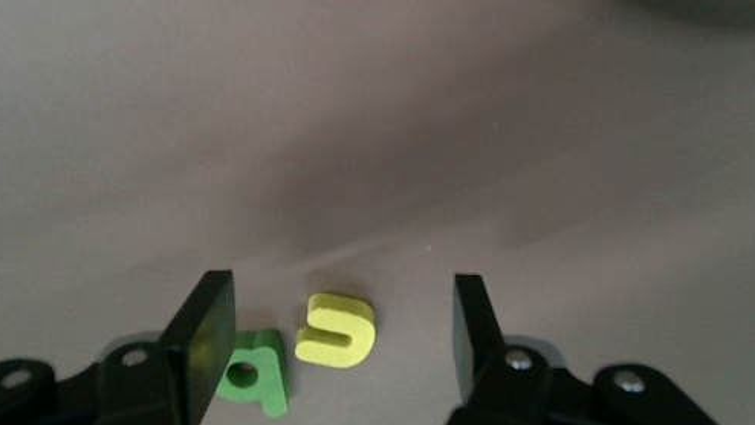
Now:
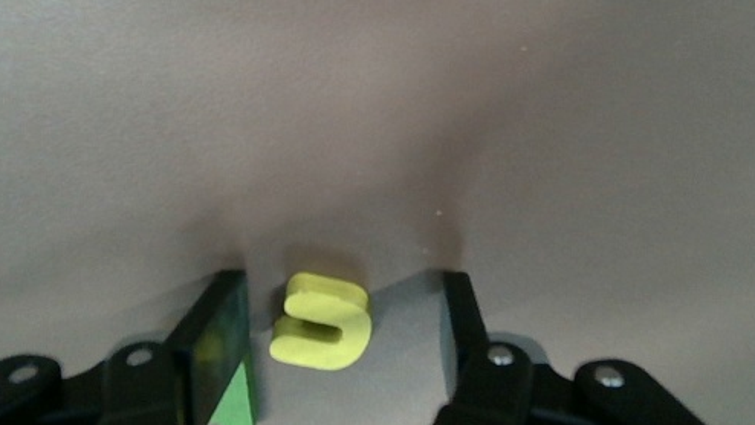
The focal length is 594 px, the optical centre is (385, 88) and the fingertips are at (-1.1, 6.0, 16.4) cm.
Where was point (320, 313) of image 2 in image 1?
[334, 325]
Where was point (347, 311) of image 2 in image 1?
[356, 322]
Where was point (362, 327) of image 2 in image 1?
[368, 334]
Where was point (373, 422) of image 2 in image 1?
[375, 410]
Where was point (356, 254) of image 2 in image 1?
[364, 278]
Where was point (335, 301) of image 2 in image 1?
[346, 315]
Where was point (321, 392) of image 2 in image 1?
[334, 383]
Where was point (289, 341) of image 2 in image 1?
[310, 345]
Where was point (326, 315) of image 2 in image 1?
[339, 326]
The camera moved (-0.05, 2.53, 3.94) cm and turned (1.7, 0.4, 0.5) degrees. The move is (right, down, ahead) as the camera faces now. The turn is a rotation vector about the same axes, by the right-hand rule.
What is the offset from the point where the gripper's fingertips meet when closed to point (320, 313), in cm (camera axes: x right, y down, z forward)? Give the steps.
In image 1: (334, 325)
Lens distortion: small
Without the rotation = (334, 325) rotated by (-1.7, -0.4, -0.5) degrees = (331, 346)
Parallax in y = 346 - 313 = 33 px
Pixels from centre = 346 - 88 = 258 px
Depth = (focal length * move down - pixels from centre * move ahead) / parallax = (594 * 2.53 - 258 * 3.94) / 33 = (1502.82 - 1016.52) / 33 = 486.3 / 33 = 14.7 cm
Right of the camera = (x - centre x) * depth / focal length = (320 - 385) * 14.7 / 594 = -1.6 cm
Down from the camera = (y - centre y) * depth / focal length = (313 - 88) * 14.7 / 594 = 5.6 cm
Offset = (right, down, depth) - fingertips = (-1.6, 5.6, 14.7) - (-1.1, 6.0, 16.4) = (-0.5, -0.4, -1.7) cm
Between the fingers? yes
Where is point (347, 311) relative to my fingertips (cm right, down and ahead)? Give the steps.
In image 1: (356, 322)
Lens distortion: small
Without the rotation = (356, 322) rotated by (-1.7, -0.4, -0.5) degrees = (354, 343)
Parallax in y = 343 - 311 = 32 px
Pixels from centre = 343 - 88 = 255 px
Depth = (focal length * move down - pixels from centre * move ahead) / parallax = (594 * 2.53 - 255 * 3.94) / 32 = (1502.82 - 1004.7) / 32 = 498.12 / 32 = 15.6 cm
Right of the camera = (x - centre x) * depth / focal length = (347 - 385) * 15.6 / 594 = -1.0 cm
Down from the camera = (y - centre y) * depth / focal length = (311 - 88) * 15.6 / 594 = 5.9 cm
Offset = (right, down, depth) - fingertips = (-1.0, 5.9, 15.6) - (-1.1, 6.0, 16.4) = (0.1, -0.1, -0.8) cm
Between the fingers? yes
